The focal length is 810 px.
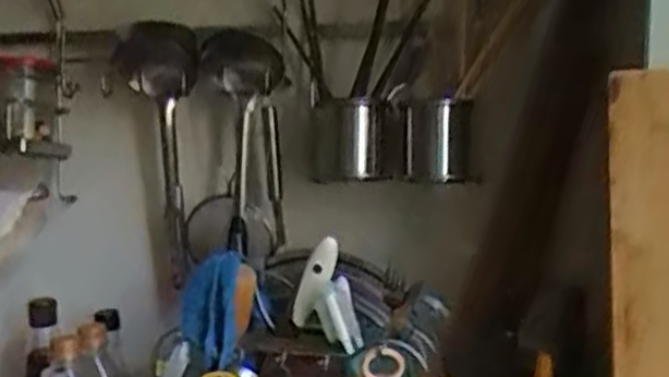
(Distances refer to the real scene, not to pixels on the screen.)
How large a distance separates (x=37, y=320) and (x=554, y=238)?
2.018 ft

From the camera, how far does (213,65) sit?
37.78 inches

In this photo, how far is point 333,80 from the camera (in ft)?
3.197

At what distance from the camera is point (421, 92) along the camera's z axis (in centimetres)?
95.0

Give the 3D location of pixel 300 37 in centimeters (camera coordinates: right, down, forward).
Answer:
(-4.1, -18.1, 97.6)

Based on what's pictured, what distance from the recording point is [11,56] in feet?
3.195

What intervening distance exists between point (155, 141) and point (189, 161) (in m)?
0.050

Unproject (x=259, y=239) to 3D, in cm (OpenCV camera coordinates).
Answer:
(-9.2, 6.2, 99.7)

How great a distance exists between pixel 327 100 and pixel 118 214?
320mm

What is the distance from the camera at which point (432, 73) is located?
931 mm

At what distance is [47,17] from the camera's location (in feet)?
3.300

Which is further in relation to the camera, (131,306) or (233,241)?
(131,306)

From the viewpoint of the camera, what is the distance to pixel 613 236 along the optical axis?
71.3 centimetres

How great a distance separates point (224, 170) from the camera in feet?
3.249

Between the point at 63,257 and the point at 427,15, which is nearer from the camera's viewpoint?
the point at 427,15

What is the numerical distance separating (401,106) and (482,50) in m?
0.149

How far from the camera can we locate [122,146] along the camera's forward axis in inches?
41.06

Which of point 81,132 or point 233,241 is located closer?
point 233,241

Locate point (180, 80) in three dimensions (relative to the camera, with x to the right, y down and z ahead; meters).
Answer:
(-0.181, -0.127, 0.951)

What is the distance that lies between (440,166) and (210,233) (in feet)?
0.975

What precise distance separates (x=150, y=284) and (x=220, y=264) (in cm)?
21.9
